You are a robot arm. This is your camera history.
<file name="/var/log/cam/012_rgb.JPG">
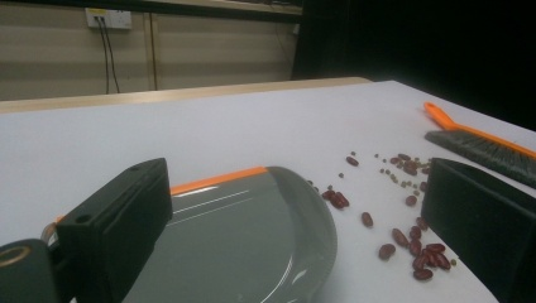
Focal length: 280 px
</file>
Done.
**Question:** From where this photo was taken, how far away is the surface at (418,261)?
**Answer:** 206 mm.

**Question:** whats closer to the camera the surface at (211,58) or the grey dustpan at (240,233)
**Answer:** The grey dustpan at (240,233).

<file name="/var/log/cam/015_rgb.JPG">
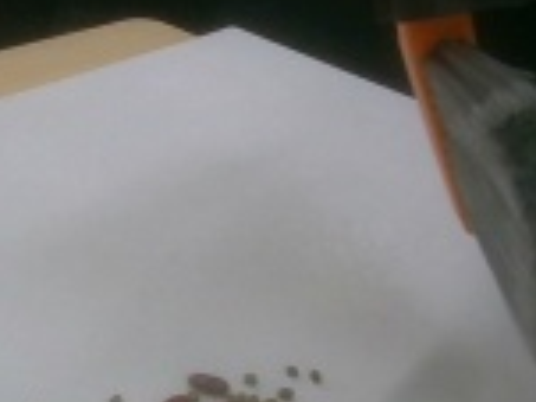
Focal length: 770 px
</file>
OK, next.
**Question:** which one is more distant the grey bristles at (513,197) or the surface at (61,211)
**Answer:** The surface at (61,211).

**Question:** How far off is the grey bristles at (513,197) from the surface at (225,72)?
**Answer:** 402 mm.

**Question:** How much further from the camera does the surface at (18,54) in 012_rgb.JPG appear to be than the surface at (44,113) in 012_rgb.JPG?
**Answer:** 714 mm.

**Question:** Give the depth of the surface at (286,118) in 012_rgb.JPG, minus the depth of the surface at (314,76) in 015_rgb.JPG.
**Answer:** -200 mm.

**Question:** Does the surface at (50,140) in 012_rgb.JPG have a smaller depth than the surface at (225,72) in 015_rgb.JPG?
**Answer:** Yes.

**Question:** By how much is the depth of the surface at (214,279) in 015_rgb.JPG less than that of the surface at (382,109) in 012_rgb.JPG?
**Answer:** 142 mm.

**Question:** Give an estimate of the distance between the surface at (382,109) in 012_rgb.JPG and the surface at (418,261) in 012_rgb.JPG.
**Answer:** 353 mm.

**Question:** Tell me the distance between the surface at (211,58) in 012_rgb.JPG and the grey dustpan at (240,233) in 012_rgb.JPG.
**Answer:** 1476 mm.

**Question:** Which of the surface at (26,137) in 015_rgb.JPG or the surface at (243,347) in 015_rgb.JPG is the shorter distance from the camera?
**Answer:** The surface at (243,347) in 015_rgb.JPG.

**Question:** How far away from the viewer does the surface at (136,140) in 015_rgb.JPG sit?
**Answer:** 467 mm.

